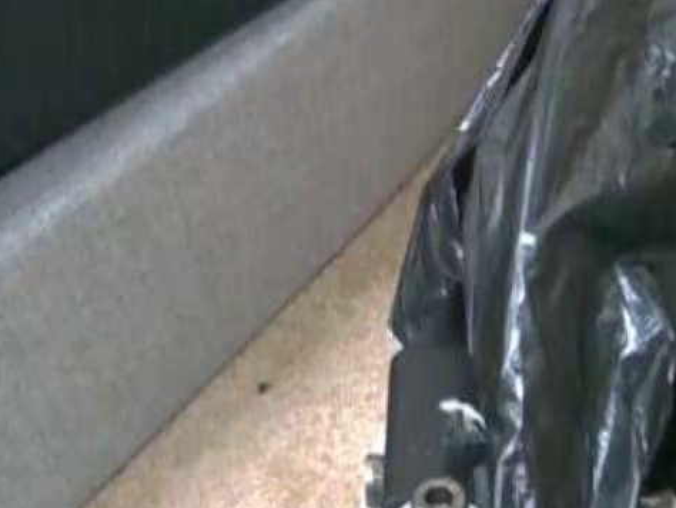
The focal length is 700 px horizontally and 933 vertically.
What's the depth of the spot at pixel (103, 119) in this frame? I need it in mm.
400mm.
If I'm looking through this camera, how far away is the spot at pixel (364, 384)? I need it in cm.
50.3cm.
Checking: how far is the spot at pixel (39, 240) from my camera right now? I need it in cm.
38.6cm.
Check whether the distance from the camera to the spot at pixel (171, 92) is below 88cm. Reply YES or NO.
YES.
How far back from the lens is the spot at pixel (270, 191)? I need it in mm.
488mm.
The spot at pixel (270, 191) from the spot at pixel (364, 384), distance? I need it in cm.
12.3cm.
